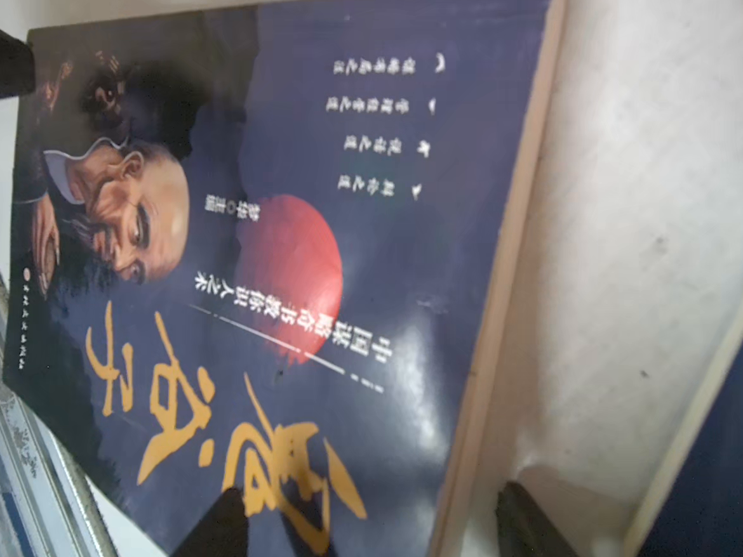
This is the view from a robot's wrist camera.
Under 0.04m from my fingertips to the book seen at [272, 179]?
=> No
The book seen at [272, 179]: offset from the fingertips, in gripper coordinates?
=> Left 0.024m / up 0.059m / forward 0.042m
